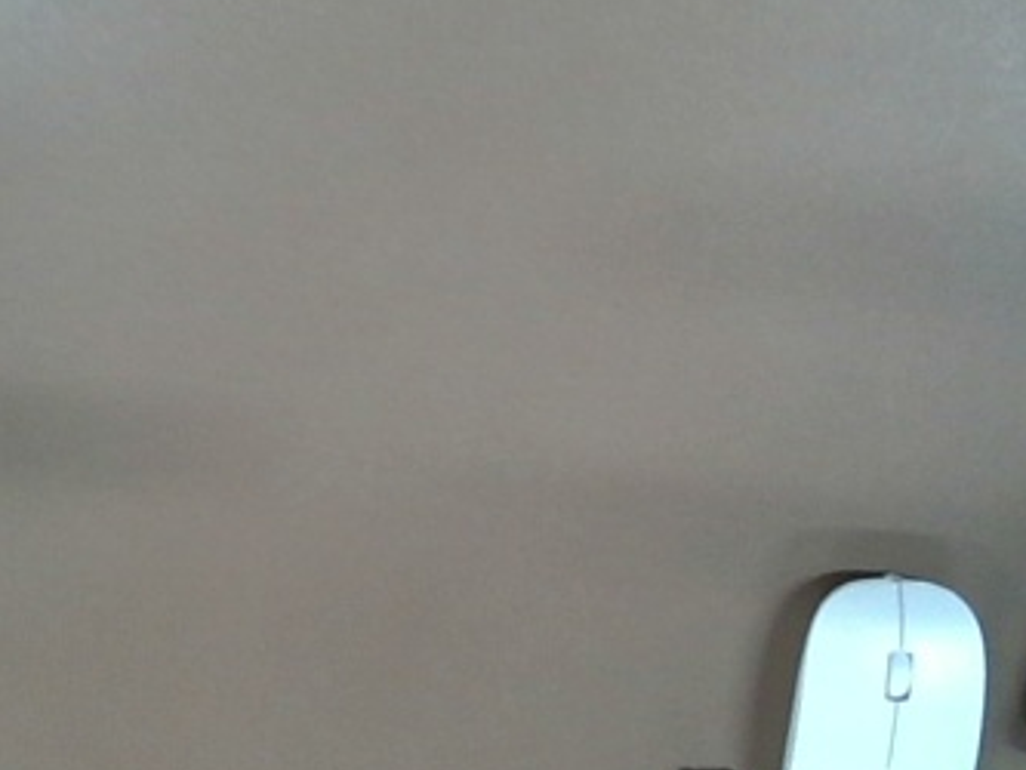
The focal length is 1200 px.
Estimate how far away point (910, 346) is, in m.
0.364
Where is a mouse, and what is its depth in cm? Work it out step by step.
Pixel: (885, 740)
Edge pixels: (794, 720), (979, 751)
Apparent span = √((979 - 794)² + (751 - 720)²) = 188 px
Actual span ≈ 5.8 cm
Depth = focal length · actual span / apparent span = 1200 · 5.8 / 188 = 37.0 cm
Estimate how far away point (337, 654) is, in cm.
39.8
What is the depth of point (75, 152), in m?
0.363
